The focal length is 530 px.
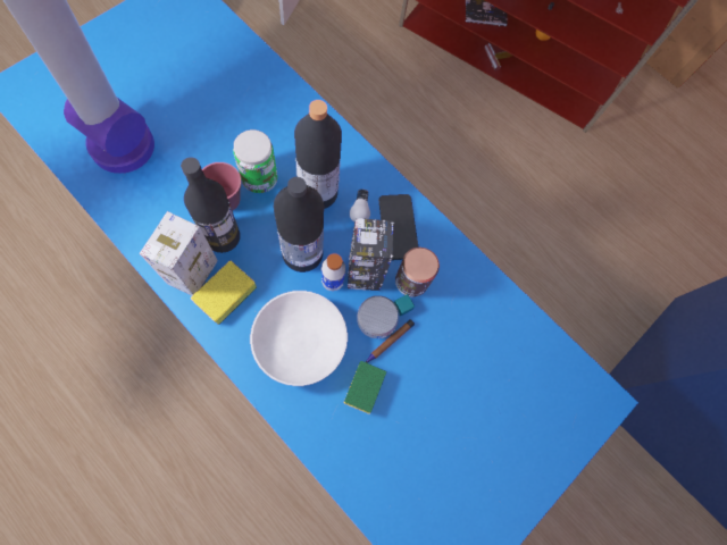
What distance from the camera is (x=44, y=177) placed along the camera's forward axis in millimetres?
1799

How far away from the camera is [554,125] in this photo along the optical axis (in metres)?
2.036

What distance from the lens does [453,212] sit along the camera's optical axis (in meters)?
1.881

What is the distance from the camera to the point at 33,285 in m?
1.679

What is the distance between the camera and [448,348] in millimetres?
1097

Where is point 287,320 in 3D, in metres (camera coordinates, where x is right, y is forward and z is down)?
(-0.155, 1.082, 0.099)

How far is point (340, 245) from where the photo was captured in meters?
1.150

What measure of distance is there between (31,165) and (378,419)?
1.549m

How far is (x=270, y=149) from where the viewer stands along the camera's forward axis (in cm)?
106.1

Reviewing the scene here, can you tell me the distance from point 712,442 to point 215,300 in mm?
1291

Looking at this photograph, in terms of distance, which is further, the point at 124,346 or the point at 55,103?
the point at 124,346

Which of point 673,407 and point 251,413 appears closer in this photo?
point 673,407

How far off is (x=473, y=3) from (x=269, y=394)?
5.497 ft

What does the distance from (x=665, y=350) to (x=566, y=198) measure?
666 millimetres

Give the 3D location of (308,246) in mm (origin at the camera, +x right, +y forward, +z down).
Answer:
(-104, 990, -48)

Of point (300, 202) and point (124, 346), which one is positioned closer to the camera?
point (300, 202)

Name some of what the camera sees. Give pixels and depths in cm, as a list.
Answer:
- bulb (360, 206): 113.6 cm
- box (180, 253): 92.5 cm
- sponge (224, 292): 105.7 cm
- bottle (300, 225): 89.8 cm

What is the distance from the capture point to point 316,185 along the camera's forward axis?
41.93 inches
